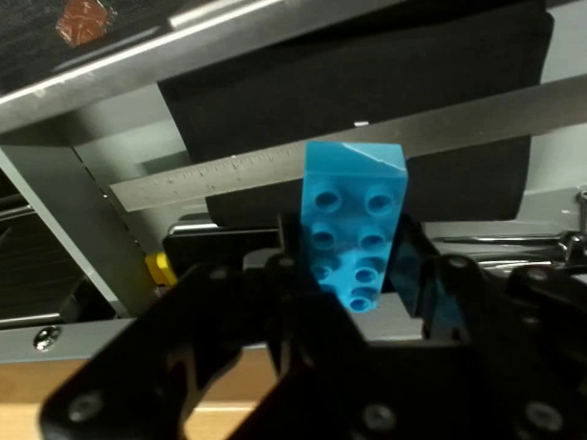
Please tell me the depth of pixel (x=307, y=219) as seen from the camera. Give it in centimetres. ~14.9 cm
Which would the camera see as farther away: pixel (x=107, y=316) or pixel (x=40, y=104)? pixel (x=107, y=316)
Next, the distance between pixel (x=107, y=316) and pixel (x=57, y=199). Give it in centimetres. ~12.2 cm
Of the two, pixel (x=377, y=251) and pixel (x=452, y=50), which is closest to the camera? pixel (x=377, y=251)
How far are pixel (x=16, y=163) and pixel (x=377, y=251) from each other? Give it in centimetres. ~27.7 cm
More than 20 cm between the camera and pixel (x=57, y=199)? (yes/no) yes
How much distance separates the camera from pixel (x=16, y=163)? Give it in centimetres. ~30.7 cm
